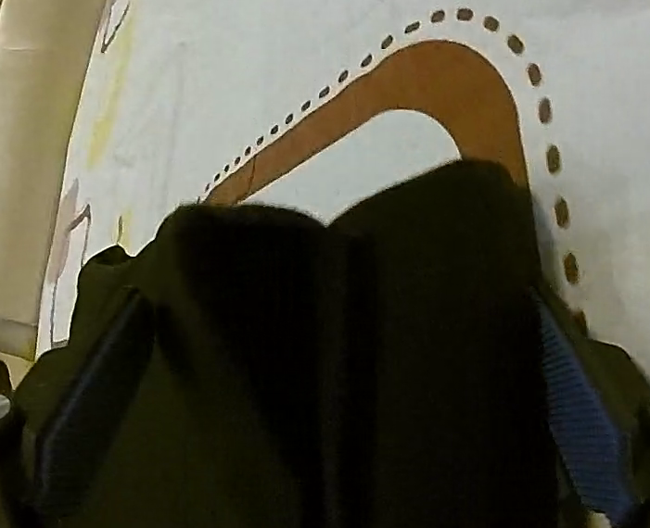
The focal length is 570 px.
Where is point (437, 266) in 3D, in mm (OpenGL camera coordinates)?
(22, -1, -110)

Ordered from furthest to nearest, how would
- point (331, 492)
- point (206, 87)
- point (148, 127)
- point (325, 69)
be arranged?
point (148, 127) → point (206, 87) → point (325, 69) → point (331, 492)

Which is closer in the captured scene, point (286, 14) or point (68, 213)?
point (286, 14)

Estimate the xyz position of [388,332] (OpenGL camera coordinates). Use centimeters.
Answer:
(1.2, -1.3, -10.8)

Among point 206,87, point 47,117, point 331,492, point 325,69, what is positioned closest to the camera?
point 331,492

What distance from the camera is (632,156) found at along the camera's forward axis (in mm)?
97

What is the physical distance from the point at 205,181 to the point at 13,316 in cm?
87.9

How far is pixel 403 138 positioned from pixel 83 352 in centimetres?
10.9

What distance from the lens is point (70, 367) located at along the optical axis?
0.085m

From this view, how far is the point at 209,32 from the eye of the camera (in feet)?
1.184

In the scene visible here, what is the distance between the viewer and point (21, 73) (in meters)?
1.084

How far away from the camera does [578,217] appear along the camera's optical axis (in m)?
0.108

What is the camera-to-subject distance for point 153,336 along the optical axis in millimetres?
113

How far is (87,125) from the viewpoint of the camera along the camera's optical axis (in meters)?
0.927

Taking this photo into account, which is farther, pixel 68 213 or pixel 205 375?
pixel 68 213

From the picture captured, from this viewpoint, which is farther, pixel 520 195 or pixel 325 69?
pixel 325 69

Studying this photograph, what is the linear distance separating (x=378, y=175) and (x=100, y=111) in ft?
2.561

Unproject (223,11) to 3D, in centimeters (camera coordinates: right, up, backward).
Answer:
(-6.7, 16.2, -34.1)

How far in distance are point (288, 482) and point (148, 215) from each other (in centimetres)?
35.0

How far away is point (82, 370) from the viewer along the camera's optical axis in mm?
85

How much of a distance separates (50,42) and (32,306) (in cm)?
59.4

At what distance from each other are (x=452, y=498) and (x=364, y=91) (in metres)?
0.133

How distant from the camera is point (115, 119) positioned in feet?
2.166
